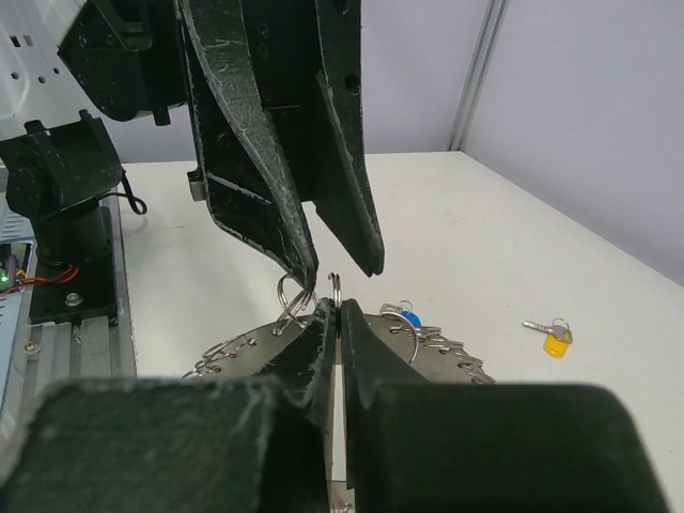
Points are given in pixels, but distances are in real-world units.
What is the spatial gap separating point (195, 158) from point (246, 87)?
639 millimetres

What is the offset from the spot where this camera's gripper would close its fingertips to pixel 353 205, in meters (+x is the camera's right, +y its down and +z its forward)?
(0.005, -0.039, 0.014)

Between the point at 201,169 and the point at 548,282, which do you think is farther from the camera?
the point at 548,282

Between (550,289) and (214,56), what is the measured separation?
0.50m

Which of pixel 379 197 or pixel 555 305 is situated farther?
pixel 379 197

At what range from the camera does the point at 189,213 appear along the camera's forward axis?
1.824 ft

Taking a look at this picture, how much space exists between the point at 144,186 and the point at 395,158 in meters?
0.47

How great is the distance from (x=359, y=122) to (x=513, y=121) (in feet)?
2.51

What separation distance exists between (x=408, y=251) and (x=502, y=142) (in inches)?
17.62

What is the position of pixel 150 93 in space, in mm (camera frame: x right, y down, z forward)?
(-120, -103, 256)

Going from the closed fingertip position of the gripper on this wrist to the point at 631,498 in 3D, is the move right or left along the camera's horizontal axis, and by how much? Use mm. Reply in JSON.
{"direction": "right", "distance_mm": 22}

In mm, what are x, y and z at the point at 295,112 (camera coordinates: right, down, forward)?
(-22, -67, 188)

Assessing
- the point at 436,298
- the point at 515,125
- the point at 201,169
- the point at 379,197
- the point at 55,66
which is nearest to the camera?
the point at 201,169

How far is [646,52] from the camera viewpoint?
1.972 feet

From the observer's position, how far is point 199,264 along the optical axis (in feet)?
1.54

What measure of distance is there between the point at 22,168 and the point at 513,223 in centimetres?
63.3

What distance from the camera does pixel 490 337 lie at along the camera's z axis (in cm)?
44.1

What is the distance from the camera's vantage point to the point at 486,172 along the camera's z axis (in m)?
0.85

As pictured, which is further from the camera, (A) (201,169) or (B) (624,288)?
(B) (624,288)

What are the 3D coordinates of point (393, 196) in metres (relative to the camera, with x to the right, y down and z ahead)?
(0.083, -0.105, 0.691)

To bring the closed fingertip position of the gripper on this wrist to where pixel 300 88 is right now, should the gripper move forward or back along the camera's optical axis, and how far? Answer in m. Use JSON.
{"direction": "forward", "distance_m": 0.034}

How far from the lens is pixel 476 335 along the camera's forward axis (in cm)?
43.9

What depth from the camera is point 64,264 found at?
1.373ft

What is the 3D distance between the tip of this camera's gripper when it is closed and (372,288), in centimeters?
33.3

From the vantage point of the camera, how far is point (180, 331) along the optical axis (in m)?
0.38

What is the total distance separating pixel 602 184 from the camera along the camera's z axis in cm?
68.3

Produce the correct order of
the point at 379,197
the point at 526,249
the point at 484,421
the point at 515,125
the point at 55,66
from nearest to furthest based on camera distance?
the point at 484,421 → the point at 55,66 → the point at 526,249 → the point at 379,197 → the point at 515,125
